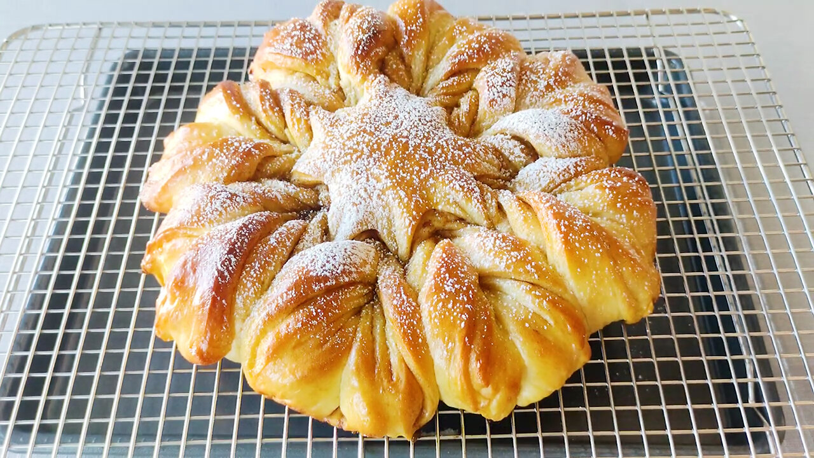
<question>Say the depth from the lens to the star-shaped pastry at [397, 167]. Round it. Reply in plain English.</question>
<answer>Depth: 44 centimetres.</answer>
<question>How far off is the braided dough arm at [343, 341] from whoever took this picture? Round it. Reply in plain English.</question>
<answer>About 41 centimetres from the camera.</answer>
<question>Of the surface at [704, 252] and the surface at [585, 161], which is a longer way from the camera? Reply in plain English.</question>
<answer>The surface at [704, 252], I'd say.</answer>
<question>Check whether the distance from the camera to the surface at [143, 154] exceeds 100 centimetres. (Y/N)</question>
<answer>N</answer>
